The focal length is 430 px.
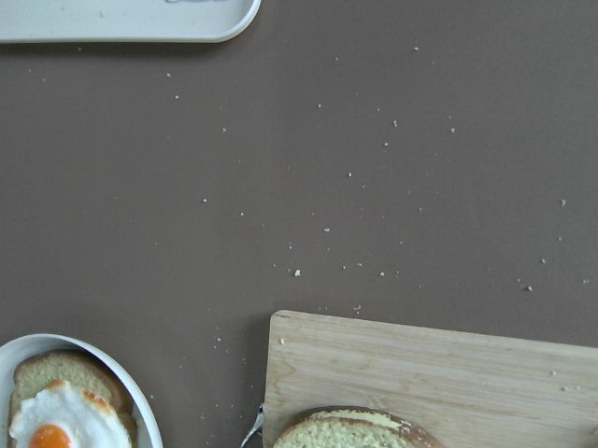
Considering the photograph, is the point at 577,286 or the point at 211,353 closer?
the point at 577,286

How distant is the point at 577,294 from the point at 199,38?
0.997ft

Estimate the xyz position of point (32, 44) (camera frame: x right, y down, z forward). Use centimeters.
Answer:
(-24.2, -16.1, 38.8)

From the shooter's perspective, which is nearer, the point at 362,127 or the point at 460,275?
the point at 460,275

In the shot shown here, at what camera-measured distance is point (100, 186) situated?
0.35m

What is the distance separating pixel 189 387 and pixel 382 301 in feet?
0.52

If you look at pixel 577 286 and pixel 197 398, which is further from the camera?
pixel 197 398

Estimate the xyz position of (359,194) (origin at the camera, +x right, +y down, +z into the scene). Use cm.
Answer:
(3.9, -1.9, 28.8)

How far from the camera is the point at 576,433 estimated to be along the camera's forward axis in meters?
0.23

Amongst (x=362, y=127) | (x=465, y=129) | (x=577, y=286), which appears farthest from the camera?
(x=362, y=127)

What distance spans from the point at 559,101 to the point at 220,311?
259 mm

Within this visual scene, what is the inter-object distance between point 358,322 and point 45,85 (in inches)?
13.27

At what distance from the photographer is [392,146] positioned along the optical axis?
0.28 metres

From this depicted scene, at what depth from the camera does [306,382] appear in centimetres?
27.3

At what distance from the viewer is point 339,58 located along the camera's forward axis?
29.8 cm

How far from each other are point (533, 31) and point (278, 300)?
0.23m

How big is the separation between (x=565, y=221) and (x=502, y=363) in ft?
0.29

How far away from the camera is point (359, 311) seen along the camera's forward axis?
0.28m

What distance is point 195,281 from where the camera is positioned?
32.3cm

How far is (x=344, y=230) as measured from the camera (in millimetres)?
290

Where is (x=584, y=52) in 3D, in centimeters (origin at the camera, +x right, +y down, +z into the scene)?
(16.7, -10.0, 25.3)

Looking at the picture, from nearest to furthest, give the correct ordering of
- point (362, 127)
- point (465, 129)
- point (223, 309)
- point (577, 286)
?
point (577, 286) → point (465, 129) → point (362, 127) → point (223, 309)

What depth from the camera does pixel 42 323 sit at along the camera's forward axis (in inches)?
14.33
